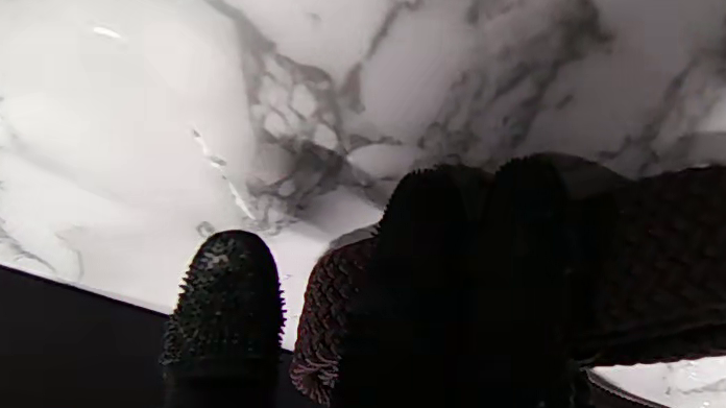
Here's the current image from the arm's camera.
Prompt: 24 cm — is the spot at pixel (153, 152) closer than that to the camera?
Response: yes

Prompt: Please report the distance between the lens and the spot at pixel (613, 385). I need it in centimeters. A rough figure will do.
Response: Around 24 cm.

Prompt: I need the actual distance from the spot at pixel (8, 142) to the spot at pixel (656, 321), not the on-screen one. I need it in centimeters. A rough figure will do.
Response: roughly 14 cm

